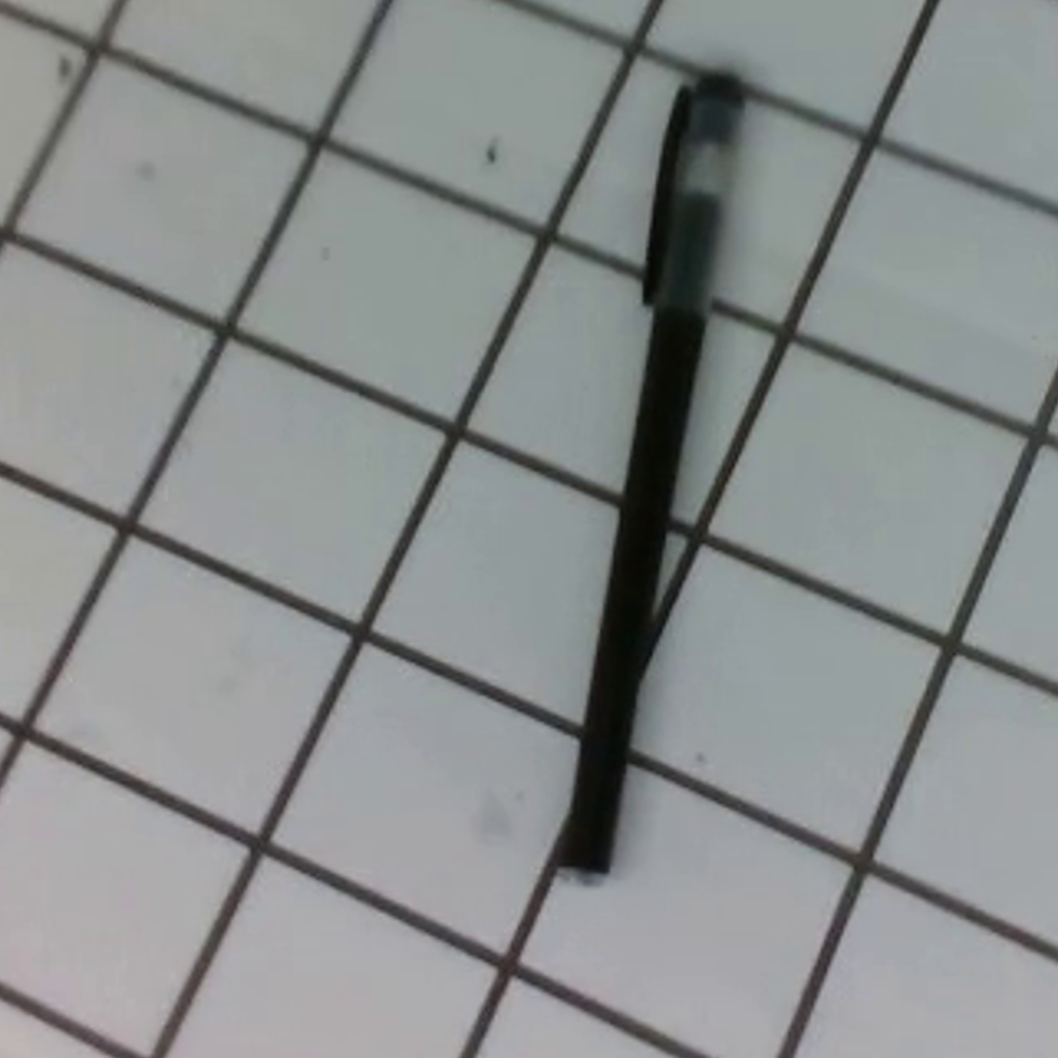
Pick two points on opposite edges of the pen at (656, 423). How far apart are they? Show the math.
Physical size: about 16.0 cm
Opposite edges: (587, 873), (712, 69)
Apparent size = sqrt((712 - 587)^2 + (873 - 69)^2) = 814 px
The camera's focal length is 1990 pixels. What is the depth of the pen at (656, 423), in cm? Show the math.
Distance from the camera = focal length * physical size / apparent size = 1990 * 16.0 / 814 = 39.1 cm
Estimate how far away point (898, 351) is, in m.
0.387
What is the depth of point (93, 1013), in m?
0.368
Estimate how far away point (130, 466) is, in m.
0.395
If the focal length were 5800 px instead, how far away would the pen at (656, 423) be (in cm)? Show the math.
Distance from the camera = focal length * physical size / apparent size = 5800 * 16.0 / 814 = 114.0 cm
